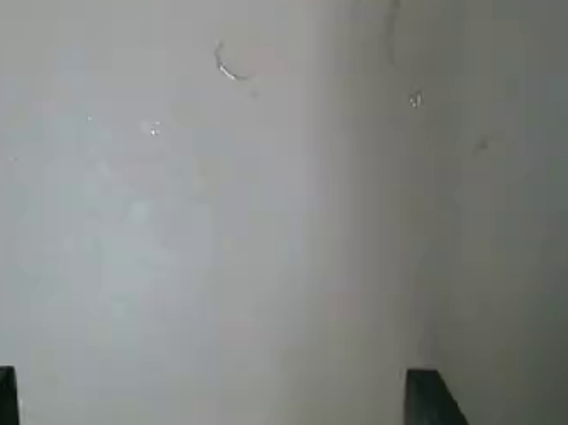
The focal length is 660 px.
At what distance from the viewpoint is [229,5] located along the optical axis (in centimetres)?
54.2

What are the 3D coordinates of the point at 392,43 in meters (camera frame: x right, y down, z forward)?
(0.091, -0.144, 0.553)

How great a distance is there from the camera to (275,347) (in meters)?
0.618

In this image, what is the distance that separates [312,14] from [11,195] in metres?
0.310

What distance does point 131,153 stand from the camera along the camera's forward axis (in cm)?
57.0

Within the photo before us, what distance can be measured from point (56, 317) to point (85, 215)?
10.2cm

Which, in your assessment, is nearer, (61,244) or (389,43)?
(389,43)

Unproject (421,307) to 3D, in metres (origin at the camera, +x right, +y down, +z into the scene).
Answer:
(0.124, 0.085, 0.612)

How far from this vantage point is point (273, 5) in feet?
1.780

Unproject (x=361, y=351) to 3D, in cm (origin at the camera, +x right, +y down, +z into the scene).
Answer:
(7.1, 12.7, 62.1)

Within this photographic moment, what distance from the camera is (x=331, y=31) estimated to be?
0.549 metres

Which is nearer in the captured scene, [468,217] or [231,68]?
[231,68]

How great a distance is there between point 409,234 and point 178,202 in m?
0.207

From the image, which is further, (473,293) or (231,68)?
(473,293)

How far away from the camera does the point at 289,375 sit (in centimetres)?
62.5

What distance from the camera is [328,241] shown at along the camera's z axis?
594mm

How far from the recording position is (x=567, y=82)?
22.26 inches

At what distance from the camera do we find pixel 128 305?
0.604 metres

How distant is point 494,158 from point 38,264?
41.8 cm

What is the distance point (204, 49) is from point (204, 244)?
0.172 metres

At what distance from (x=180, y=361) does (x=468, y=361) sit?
10.49 inches
